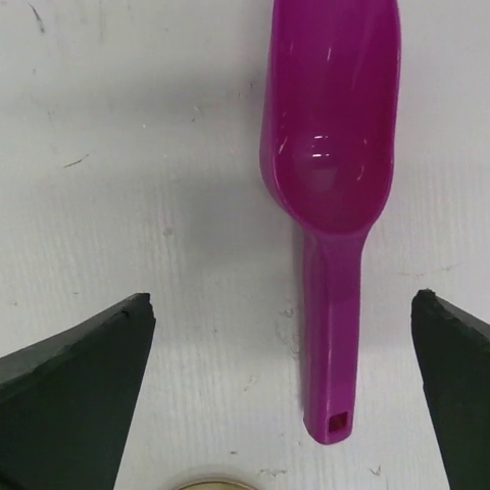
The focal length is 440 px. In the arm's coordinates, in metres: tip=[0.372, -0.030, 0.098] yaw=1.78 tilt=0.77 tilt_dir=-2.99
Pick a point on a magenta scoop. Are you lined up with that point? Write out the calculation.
Magenta scoop: at (328, 130)
Where the gripper would land if lowered straight down: (275, 264)
Offset right in the image ~ 0.022 m
Offset up in the image ~ 0.064 m
Image right, in the arm's axes = (cos(yaw), sin(yaw)) = (cos(1.78), sin(1.78)) = (-0.208, 0.978)
Image up, in the arm's axes = (-sin(yaw), cos(yaw)) = (-0.978, -0.208)
Move = offset right * image right + offset up * image up = 0.022 * (-0.208, 0.978) + 0.064 * (-0.978, -0.208) = (-0.067, 0.008) m
New position = tip + move = (0.372, -0.030) + (-0.067, 0.008) = (0.305, -0.022) m
Distance to move = sqrt((-0.067)**2 + 0.008**2) = 0.067 m
Lined up (within 0.02 m)? 0.067 >= 0.02, so no
